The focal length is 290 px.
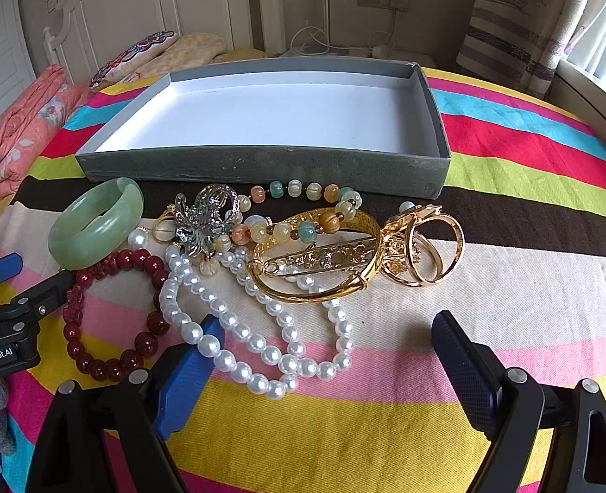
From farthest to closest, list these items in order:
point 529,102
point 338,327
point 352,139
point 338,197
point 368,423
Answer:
point 529,102 → point 352,139 → point 338,197 → point 338,327 → point 368,423

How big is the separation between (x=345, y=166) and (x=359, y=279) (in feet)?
0.24

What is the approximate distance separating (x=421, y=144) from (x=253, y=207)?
121 millimetres

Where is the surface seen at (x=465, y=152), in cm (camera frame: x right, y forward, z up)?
(12.2, 18.2, 7.1)

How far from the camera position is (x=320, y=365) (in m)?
0.11

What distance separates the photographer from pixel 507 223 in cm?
14.0

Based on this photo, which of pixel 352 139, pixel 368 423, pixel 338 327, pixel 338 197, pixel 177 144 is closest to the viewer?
pixel 368 423

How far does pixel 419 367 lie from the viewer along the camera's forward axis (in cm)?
10.2

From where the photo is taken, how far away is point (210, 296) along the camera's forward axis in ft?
0.40

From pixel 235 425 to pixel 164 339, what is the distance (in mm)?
52

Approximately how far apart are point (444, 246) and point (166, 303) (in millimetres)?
135

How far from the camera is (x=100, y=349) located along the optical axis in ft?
0.38

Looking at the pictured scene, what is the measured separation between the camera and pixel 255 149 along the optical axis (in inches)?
5.85

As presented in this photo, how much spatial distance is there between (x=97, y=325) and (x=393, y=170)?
0.18m

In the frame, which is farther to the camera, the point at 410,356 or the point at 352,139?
the point at 352,139

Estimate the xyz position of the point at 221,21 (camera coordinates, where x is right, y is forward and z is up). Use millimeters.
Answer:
(-329, 788, 833)

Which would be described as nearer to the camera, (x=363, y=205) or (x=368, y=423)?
(x=368, y=423)

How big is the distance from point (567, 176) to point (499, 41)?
1.765 feet

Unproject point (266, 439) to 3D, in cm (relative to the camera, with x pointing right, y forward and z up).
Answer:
(-1.6, 9.1, -7.4)

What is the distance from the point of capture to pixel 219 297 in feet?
0.43

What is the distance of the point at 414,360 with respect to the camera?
0.343 feet

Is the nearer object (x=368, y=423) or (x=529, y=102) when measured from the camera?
(x=368, y=423)

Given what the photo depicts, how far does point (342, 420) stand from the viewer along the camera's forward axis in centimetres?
9.4
